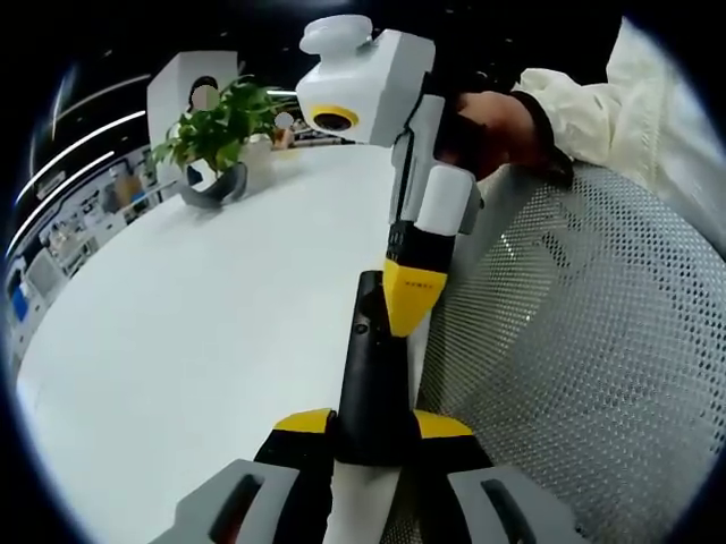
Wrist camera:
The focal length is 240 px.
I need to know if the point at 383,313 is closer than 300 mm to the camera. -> Yes.
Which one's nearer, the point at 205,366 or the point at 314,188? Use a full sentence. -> Of the point at 205,366 and the point at 314,188, nearest the camera position is the point at 205,366.
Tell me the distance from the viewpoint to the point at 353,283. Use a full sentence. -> The scene depth at the point at 353,283 is 213 mm.
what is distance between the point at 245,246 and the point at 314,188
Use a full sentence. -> The actual distance between the point at 245,246 and the point at 314,188 is close to 242 mm.
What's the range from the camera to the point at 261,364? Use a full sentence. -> Seen from the camera, the point at 261,364 lies at a depth of 148 mm.
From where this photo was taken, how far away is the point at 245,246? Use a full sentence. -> Along the camera's viewing axis, the point at 245,246 is 278 mm out.
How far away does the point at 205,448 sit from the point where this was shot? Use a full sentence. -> The camera sees the point at 205,448 at a depth of 95 mm.
